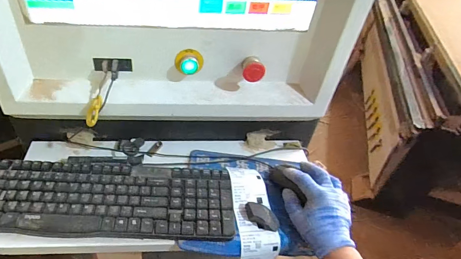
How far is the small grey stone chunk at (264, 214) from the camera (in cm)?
50.0
